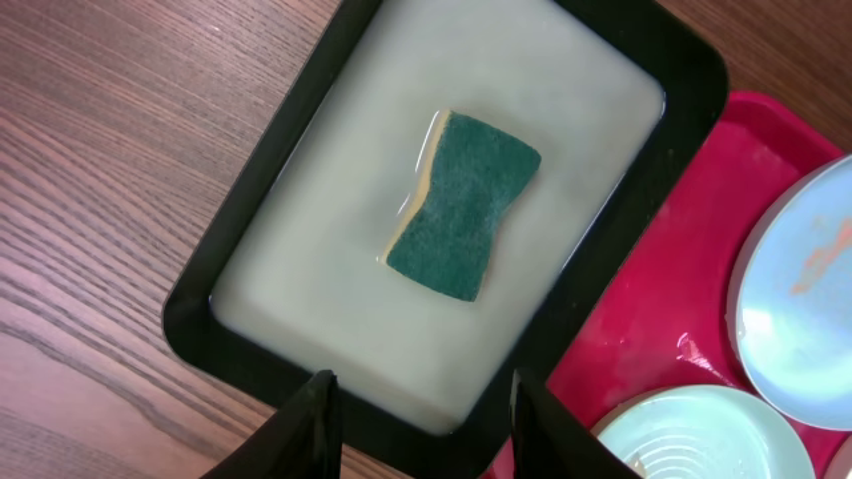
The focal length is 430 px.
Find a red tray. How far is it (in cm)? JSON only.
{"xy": [652, 345], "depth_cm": 27.4}
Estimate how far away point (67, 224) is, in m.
0.232
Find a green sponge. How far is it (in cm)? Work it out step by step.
Location: (481, 164)
Edge pixels: (420, 282), (493, 128)
Apparent size = sqrt((493 - 420)**2 + (282 - 128)**2) = 170 px
Real size ~ 8.7 cm
Distance from the camera = focal length * real size / apparent size = 430 * 8.7 / 170 = 22.0 cm
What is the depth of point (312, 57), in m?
0.194
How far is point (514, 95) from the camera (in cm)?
24.4
